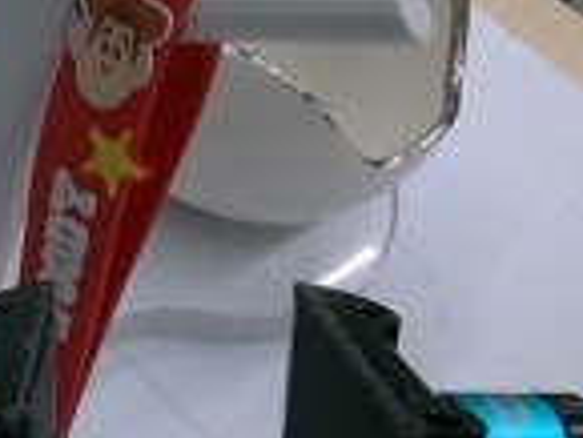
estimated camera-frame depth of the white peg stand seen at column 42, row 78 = 5.4in.
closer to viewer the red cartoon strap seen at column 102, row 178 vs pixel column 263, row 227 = The red cartoon strap seen at column 102, row 178.
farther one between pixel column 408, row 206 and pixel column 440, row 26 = Pixel column 408, row 206.
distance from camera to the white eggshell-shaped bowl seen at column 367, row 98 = 12.1in.
